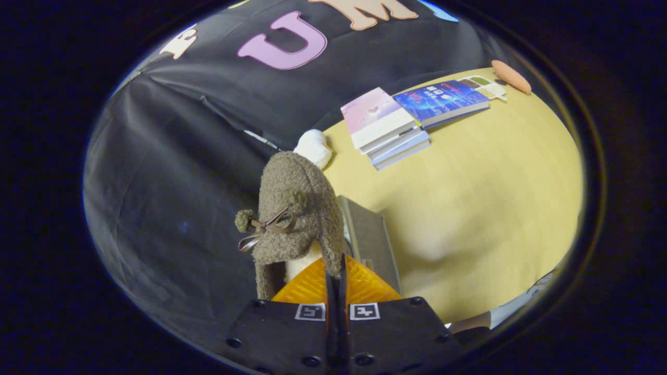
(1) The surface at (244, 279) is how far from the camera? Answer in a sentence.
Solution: The range from the camera to the surface at (244, 279) is 17.3 inches.
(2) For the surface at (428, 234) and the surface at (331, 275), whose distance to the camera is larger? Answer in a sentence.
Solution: Given the surface at (428, 234) and the surface at (331, 275), the farther one from the lens is the surface at (428, 234).
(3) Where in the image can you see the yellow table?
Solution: (484, 198)
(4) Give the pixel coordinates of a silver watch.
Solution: No silver watch in view, so I can't say.
